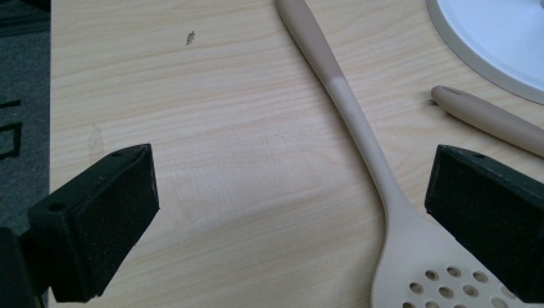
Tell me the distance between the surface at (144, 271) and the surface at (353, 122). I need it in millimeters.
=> The direct distance between the surface at (144, 271) and the surface at (353, 122) works out to 162 millimeters.
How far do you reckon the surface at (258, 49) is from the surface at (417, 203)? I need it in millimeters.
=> Going straight from the surface at (258, 49) to the surface at (417, 203) covers 169 millimeters.
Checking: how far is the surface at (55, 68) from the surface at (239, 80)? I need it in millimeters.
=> The surface at (239, 80) lies at a distance from the surface at (55, 68) of about 147 millimeters.
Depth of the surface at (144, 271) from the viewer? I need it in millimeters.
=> Relative to the camera, the surface at (144, 271) sits at a depth of 164 millimeters.
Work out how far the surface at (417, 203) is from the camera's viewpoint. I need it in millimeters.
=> The distance between the camera and the surface at (417, 203) comes out to 186 millimeters.
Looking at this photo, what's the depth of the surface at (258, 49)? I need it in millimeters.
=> From where the picture was taken, the surface at (258, 49) is about 232 millimeters away.
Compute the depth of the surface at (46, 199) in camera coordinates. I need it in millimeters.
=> The surface at (46, 199) appears at a camera distance of 60 millimeters.
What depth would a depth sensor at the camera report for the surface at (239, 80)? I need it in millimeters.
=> In camera coordinates, the surface at (239, 80) has a depth of 220 millimeters.
